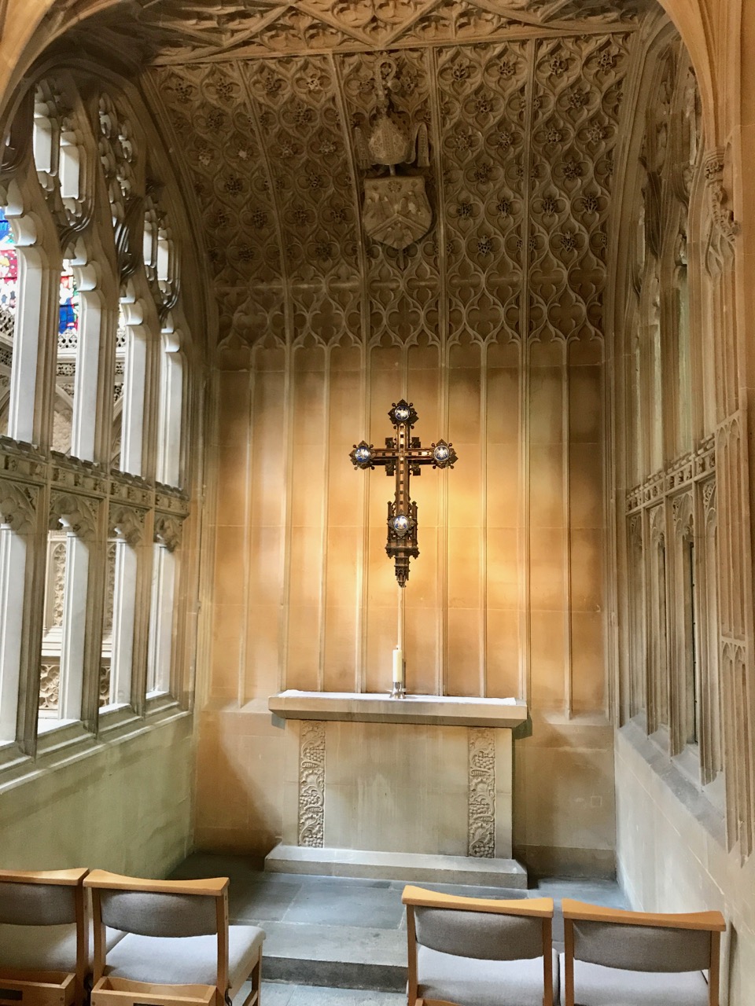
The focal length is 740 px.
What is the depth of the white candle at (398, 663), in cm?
562.5
